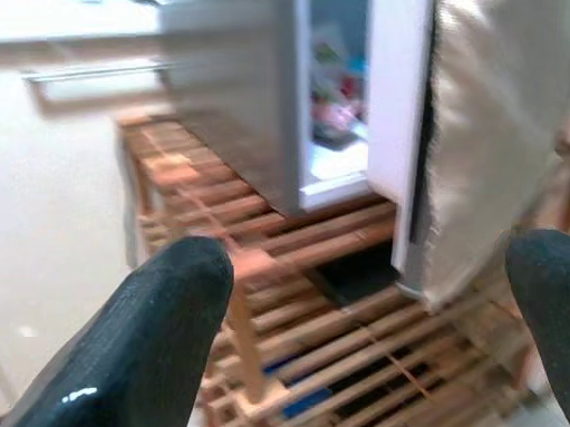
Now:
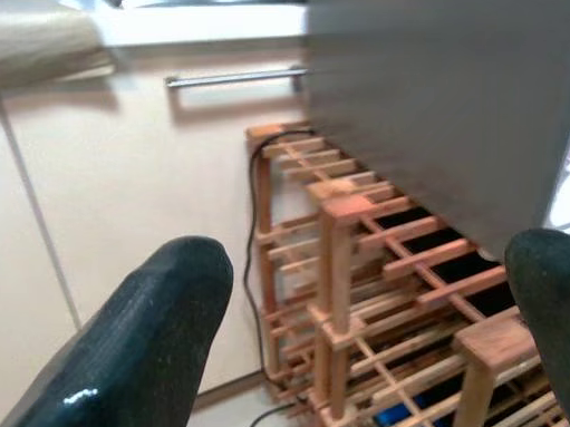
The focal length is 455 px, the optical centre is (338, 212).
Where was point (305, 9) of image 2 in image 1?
[158, 11]
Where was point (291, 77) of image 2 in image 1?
[154, 71]
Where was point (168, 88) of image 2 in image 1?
[31, 82]
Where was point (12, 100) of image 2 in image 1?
out of view
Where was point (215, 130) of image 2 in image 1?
[85, 121]
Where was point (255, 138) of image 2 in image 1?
[123, 127]
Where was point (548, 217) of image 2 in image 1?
[305, 172]
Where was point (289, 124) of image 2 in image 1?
[158, 114]
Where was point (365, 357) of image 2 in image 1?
hidden
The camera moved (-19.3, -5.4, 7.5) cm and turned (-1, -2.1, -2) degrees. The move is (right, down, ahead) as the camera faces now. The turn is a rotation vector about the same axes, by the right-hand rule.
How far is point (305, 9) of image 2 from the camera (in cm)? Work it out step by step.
Match in image 1: (158, 11)
Lens distortion: small
Without the rotation = (158, 11) rotated by (1, 2.1, 2) degrees = (183, -2)
Shift in x = 183 − 305 = -122 px
Pixels from centre = 183 − 338 = -155 px
Depth = (focal length × move right − pixels from centre × move ahead) / shift = (455 × (-19.3) − (-155) × 7.5) / (-122) = (-8781.5 − (-1162.5)) / (-122) = -7619 / (-122) = 62.5 cm
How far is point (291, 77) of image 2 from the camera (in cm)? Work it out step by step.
Match in image 1: (154, 71)
Lens distortion: small
Without the rotation = (154, 71) rotated by (1, 2.1, 2) degrees = (177, 58)
Shift in x = 177 − 291 = -114 px
Pixels from centre = 177 − 338 = -161 px
Depth = (focal length × move right − pixels from centre × move ahead) / shift = (455 × (-19.3) − (-161) × 7.5) / (-114) = (-8781.5 − (-1207.5)) / (-114) = -7574 / (-114) = 66.4 cm
